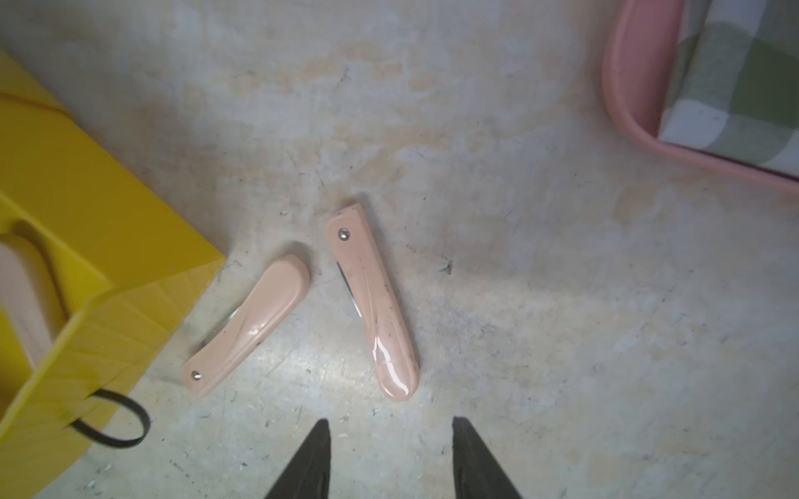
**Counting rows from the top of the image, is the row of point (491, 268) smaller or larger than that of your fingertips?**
Smaller.

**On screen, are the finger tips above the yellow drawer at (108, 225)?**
No.

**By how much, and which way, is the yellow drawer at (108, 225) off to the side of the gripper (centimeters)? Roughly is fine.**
Left by 12 centimeters.

